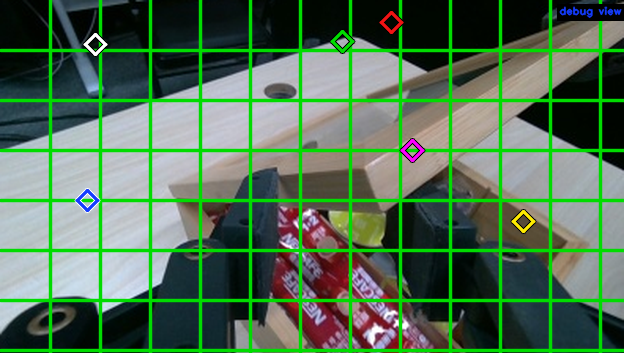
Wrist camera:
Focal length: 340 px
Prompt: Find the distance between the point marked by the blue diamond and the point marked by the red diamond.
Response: 1282 mm

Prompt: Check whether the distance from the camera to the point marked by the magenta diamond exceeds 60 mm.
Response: yes

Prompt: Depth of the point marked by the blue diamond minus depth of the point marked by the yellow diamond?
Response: 62 mm

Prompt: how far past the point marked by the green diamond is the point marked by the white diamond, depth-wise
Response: 1229 mm

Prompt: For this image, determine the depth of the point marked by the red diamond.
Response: 1330 mm

